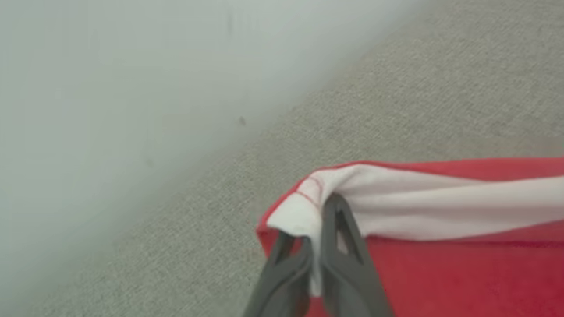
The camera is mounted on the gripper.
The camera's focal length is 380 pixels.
> Which of the two, the spot at pixel (x=509, y=97) or the spot at pixel (x=425, y=27), is further from the camera?
The spot at pixel (x=425, y=27) is further away.
> How far does the blurred pale wall located at (x=7, y=94) lie from the point of view of this shot?
Estimated at 0.258 meters.
> Which one is deeper in the image, the spot at pixel (x=54, y=68) or the spot at pixel (x=557, y=55)?
It's the spot at pixel (x=54, y=68).
> Looking at this photo, is the spot at pixel (x=455, y=29) farther from the camera than the spot at pixel (x=48, y=188)? Answer yes or no.
No
> Could you estimate how far the spot at pixel (x=492, y=72) is from the camera?
0.200 meters.
> How far off is the spot at pixel (x=54, y=68) from the blurred pale wall located at (x=7, y=94)?
Roughly 0.033 meters in a straight line.
